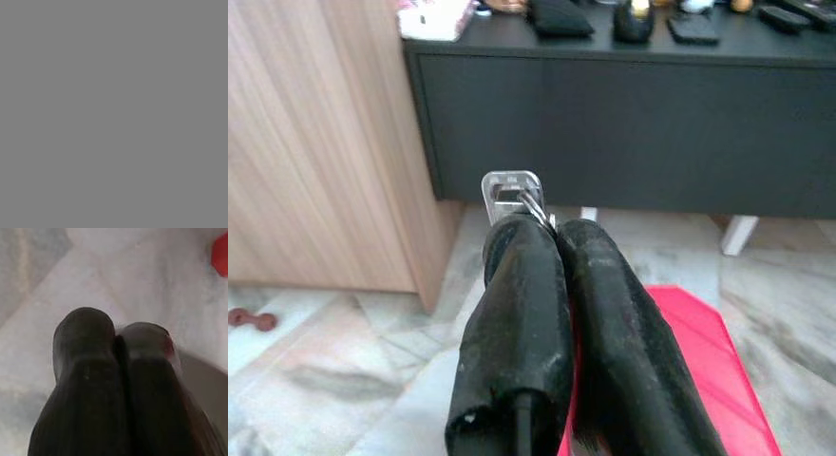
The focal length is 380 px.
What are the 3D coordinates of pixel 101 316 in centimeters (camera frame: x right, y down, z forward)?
(-0.4, -0.7, 9.7)

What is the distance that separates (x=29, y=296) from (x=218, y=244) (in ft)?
1.030

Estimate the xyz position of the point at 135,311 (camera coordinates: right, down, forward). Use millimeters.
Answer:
(33, -49, 591)

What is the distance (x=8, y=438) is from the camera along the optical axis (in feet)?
1.913

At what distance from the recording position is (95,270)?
58.5cm

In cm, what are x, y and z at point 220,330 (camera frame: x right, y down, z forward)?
(16.9, -2.0, 60.7)

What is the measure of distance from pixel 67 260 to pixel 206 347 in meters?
0.260

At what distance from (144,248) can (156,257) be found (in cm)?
2.4

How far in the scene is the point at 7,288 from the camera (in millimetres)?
570

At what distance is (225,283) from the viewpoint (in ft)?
2.020

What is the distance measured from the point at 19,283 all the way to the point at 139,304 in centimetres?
19.3

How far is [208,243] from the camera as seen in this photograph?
2.012 ft

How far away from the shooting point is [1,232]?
57.4 centimetres

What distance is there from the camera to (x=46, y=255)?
57.9cm

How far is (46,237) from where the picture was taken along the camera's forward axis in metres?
0.582

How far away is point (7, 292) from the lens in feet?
1.871
